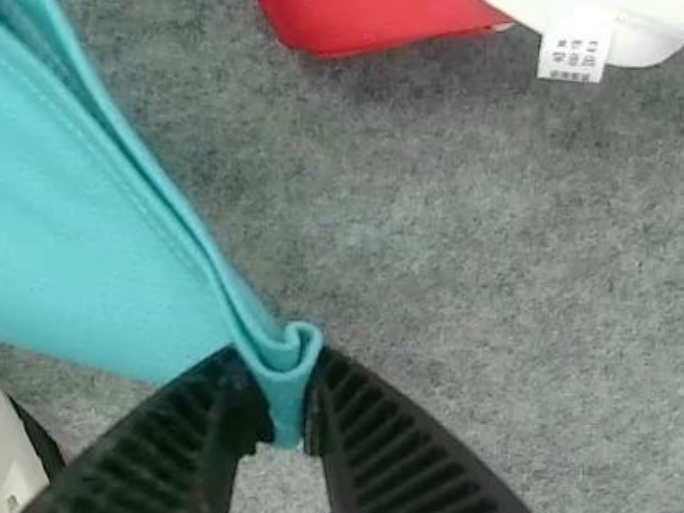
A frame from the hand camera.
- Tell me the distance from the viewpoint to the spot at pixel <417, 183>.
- ~22.9 cm
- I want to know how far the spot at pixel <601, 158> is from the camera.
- ~23.3 cm
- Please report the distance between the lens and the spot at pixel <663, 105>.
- ~22.8 cm
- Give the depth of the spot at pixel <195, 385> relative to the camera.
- ~11.8 cm
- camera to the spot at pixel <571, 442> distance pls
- ~27.1 cm
